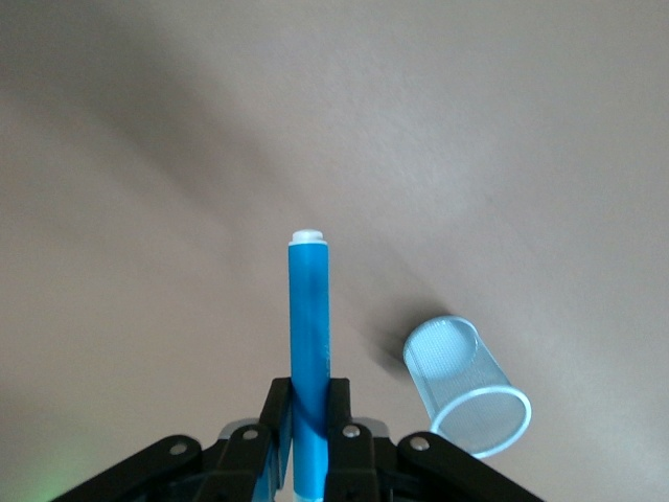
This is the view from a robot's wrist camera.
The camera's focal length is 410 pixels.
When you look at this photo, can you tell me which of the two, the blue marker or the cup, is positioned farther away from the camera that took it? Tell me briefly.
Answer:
The cup, I'd say.
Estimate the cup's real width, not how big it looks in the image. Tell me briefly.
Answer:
Somewhere near 3.0in.
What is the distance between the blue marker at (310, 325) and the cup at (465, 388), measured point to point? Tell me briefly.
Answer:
About 8.9in.
